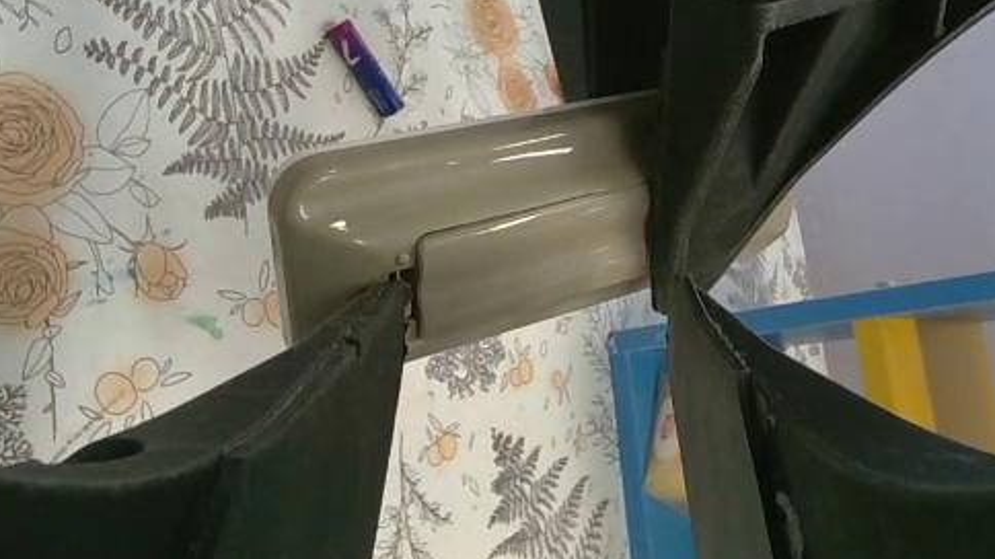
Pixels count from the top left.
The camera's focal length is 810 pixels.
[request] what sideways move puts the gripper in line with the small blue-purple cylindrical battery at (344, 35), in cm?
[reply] Left by 8.0 centimeters
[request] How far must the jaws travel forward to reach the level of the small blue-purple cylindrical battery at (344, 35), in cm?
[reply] 17.9 centimeters
